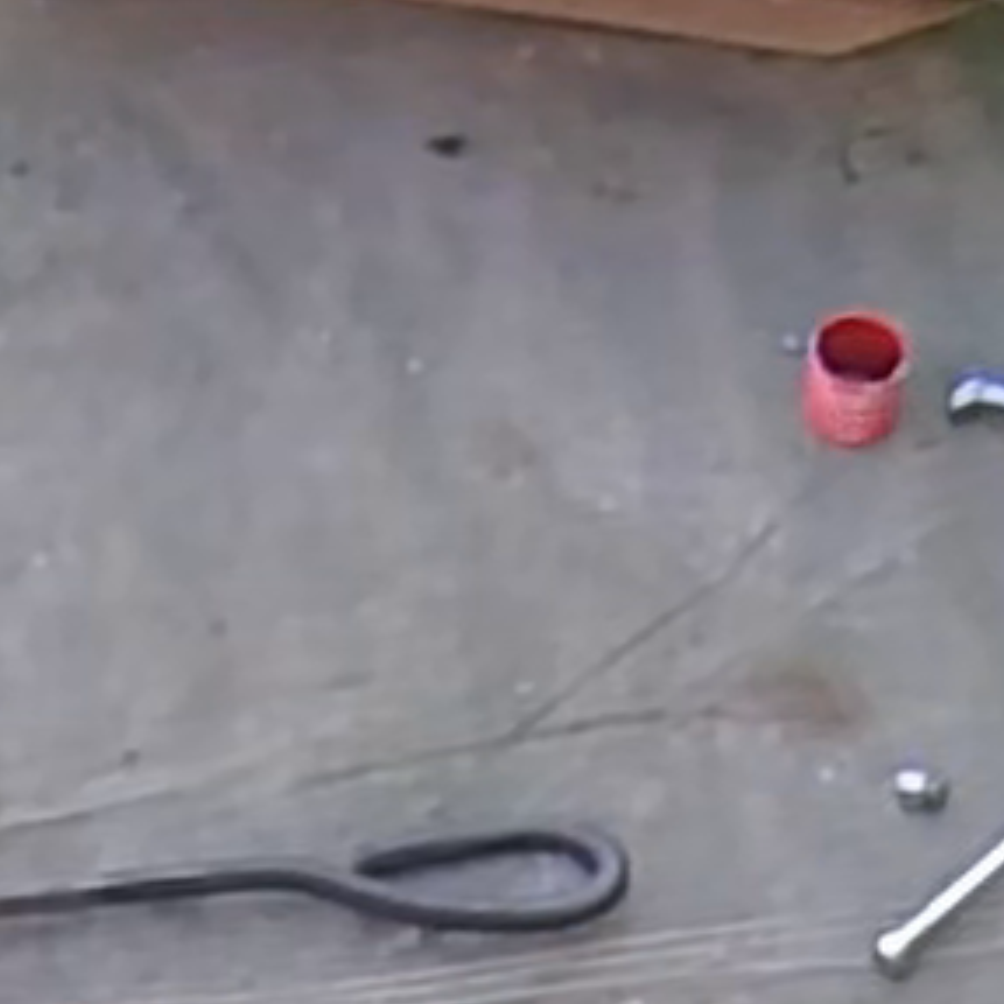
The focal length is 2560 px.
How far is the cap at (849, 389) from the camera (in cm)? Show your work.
Opposite edges: (855, 311), (855, 450)
True size ≈ 4.6 cm
Size in the image = 450 - 311 = 139 px
Distance = focal length * true size / size in the image = 2560 * 4.6 / 139 = 84.7 cm
